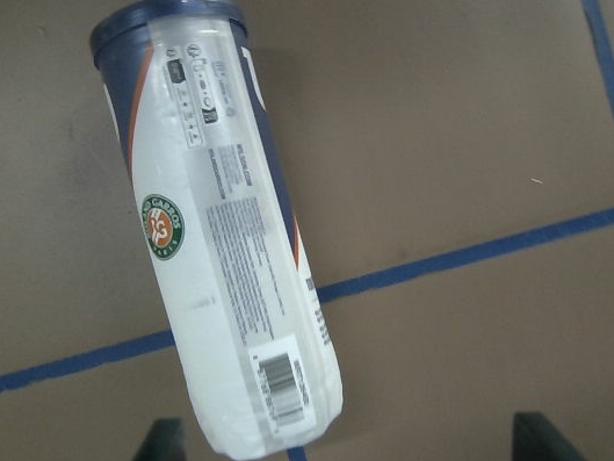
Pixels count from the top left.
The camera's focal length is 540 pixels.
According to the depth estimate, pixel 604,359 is 0.315 m from the camera.
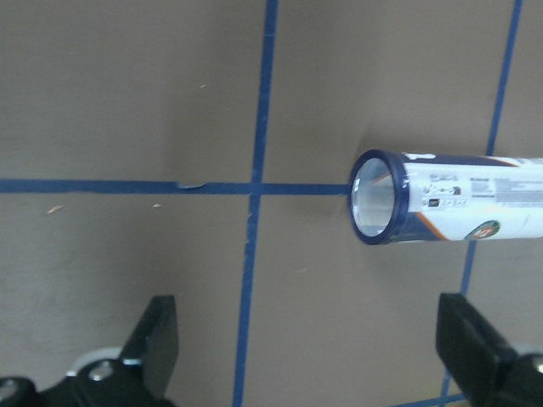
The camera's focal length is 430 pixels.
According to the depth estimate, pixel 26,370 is 0.332 m from the camera.
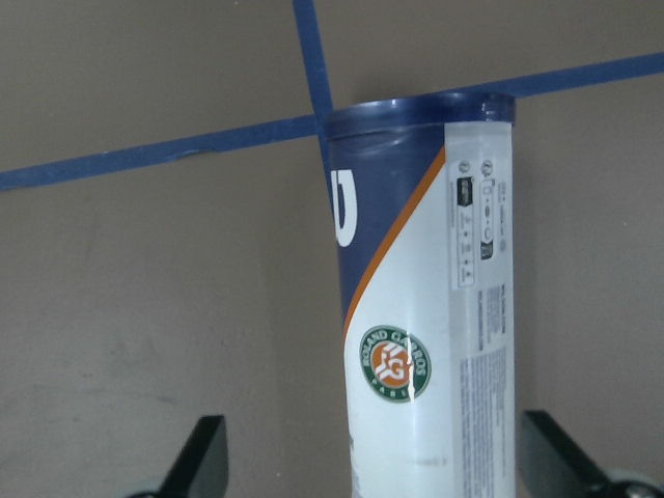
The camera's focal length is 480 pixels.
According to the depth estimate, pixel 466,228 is 0.173 m from the camera.
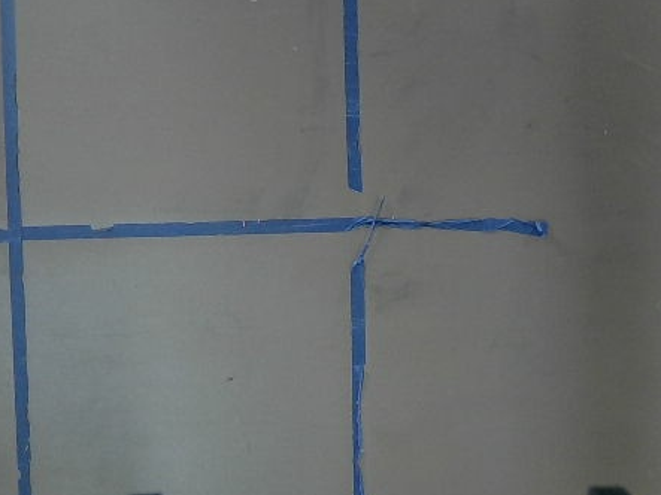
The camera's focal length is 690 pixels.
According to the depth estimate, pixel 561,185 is 0.492 m from the camera.
